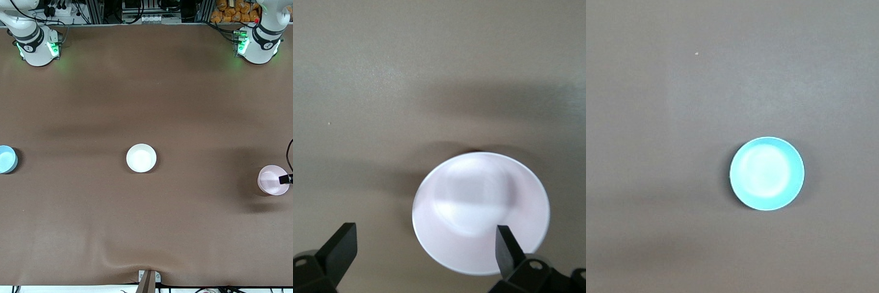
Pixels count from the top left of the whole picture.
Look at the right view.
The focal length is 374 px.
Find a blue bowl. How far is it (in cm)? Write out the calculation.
Position in the image: (766, 173)
Opposite edges: (729, 173), (804, 173)
Apparent size = 804 − 729 = 75 px
Real size ≈ 12.3 cm
Depth = focal length × real size / apparent size = 374 × 12.3 / 75 = 61.3 cm
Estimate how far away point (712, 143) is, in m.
0.636
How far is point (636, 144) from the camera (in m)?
0.636
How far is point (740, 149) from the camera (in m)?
0.607
